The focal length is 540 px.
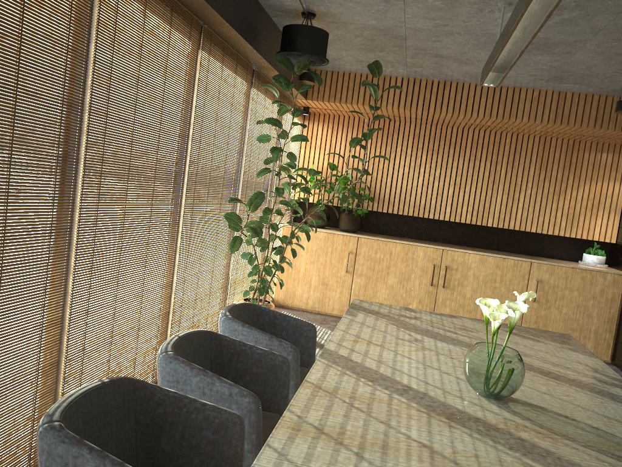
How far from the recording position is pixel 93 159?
3200 millimetres

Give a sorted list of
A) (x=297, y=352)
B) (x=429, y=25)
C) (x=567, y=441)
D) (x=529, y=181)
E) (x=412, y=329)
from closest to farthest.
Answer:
1. (x=567, y=441)
2. (x=297, y=352)
3. (x=412, y=329)
4. (x=429, y=25)
5. (x=529, y=181)

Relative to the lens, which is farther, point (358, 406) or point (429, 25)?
point (429, 25)

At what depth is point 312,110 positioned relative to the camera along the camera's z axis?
836 cm

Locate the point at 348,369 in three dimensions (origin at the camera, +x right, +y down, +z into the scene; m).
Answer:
(0.20, 0.71, 2.83)

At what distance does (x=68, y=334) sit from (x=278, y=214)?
3124 mm

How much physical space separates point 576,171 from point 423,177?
2218 millimetres

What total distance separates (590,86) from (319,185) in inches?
154

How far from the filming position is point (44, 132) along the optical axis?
275cm

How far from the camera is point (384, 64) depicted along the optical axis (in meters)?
6.68

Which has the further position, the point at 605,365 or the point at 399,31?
the point at 399,31

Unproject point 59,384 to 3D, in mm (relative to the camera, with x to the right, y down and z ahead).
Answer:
(-1507, 906, 3233)

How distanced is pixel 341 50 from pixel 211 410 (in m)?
5.00

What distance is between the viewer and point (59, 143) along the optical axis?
120 inches

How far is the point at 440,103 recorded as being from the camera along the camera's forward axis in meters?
7.16

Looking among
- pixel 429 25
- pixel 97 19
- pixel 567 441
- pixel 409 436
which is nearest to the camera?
pixel 409 436

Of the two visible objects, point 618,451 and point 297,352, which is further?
point 297,352

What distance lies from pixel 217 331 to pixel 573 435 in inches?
165

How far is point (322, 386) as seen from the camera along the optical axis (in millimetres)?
2529

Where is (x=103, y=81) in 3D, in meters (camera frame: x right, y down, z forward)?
(-1.23, -0.90, 3.19)

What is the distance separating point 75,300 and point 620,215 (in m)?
7.59

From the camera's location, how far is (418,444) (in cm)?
205

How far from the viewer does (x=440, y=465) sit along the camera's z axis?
190 cm
